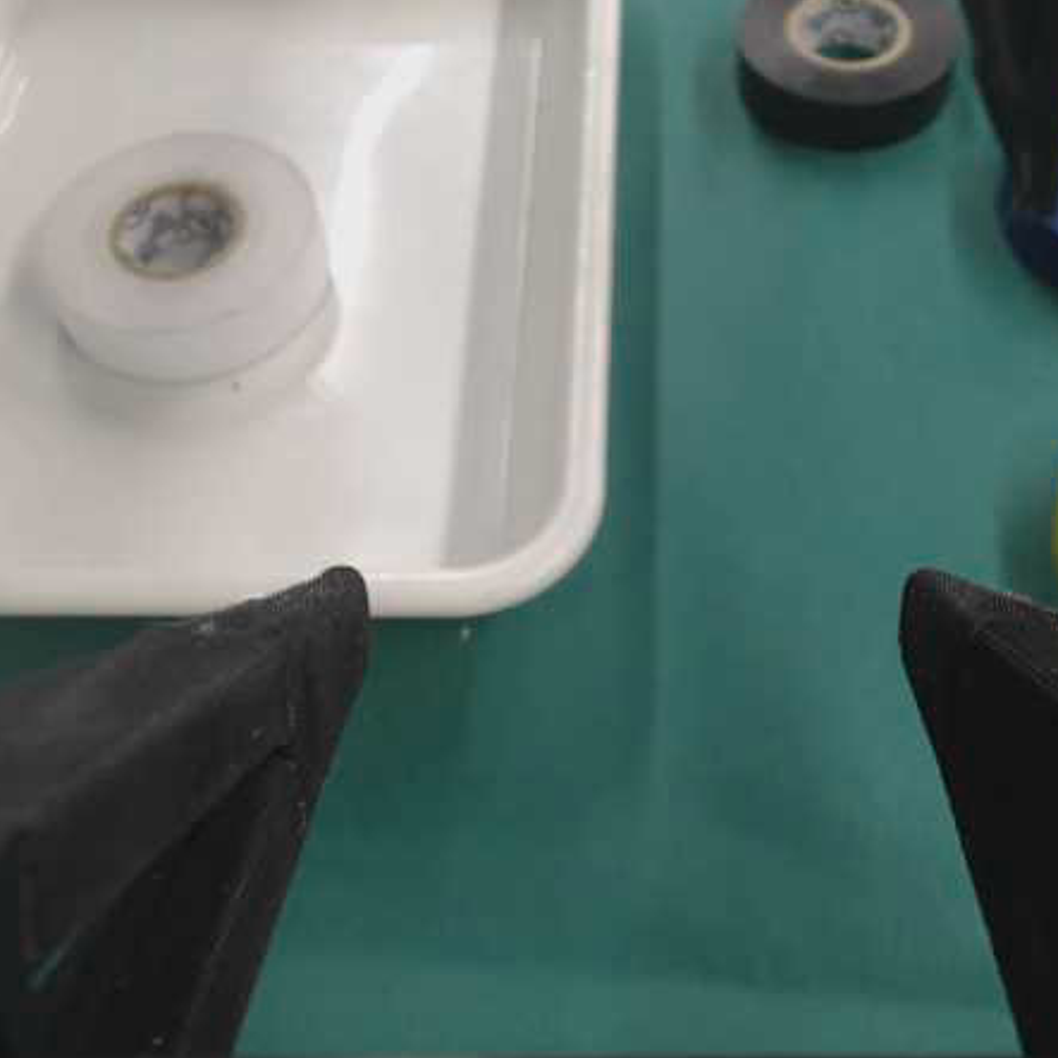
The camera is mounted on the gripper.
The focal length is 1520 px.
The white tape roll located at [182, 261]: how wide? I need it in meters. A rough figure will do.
0.07 m, roughly.
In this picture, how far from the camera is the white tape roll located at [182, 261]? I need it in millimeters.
It's about 420 mm away.
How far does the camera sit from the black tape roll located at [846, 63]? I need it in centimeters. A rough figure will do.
Close to 45 cm.
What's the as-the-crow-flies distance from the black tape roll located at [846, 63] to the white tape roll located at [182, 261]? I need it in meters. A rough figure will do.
About 0.20 m.
